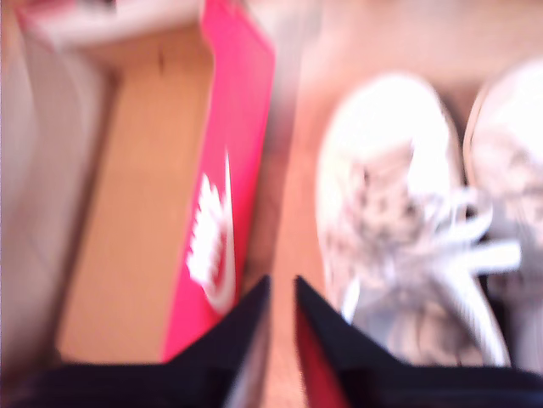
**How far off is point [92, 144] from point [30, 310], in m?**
0.178

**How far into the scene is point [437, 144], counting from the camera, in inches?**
10.5

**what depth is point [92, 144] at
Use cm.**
41.5

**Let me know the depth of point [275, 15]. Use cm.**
37.6

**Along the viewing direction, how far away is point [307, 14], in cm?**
36.0

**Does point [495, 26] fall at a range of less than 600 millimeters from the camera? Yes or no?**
Yes

